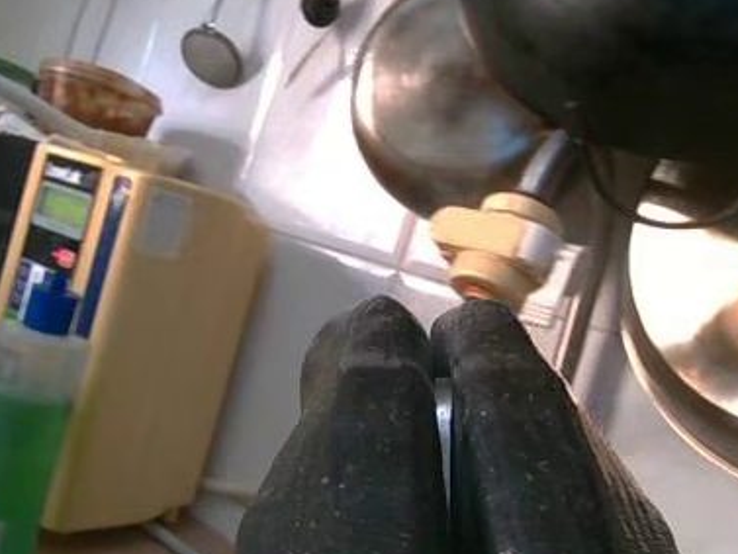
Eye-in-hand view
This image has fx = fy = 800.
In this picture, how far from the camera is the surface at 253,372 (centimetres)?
69.9 cm.
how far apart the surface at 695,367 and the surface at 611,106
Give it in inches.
6.2 in.
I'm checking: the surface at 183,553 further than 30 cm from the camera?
Yes.
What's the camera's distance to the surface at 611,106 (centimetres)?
40.3 cm.
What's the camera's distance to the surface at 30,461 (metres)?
0.477 m.
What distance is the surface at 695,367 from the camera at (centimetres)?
44.9 cm.
